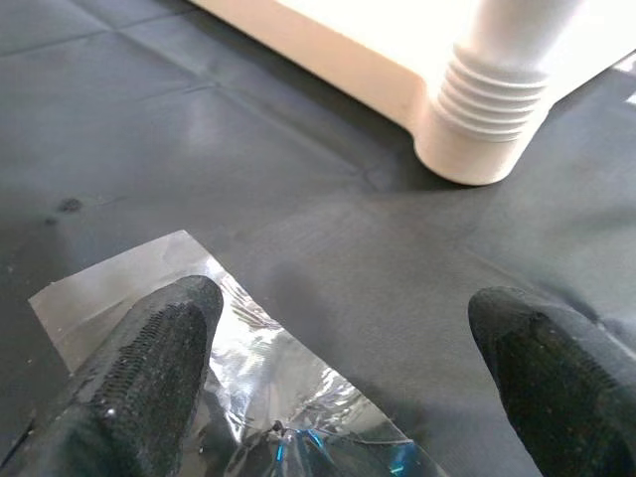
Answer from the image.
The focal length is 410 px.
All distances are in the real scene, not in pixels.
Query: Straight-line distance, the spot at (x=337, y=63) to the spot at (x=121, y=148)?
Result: I get 13.9 cm.
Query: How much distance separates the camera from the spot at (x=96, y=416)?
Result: Approximately 5.6 cm.
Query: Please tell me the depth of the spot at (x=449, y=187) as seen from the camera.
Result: Its depth is about 21.8 cm.
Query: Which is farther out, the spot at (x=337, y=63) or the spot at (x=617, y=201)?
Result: The spot at (x=337, y=63) is farther.
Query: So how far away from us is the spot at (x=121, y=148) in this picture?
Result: Roughly 21.2 cm.
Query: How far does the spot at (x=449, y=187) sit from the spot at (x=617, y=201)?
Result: I get 9.5 cm.
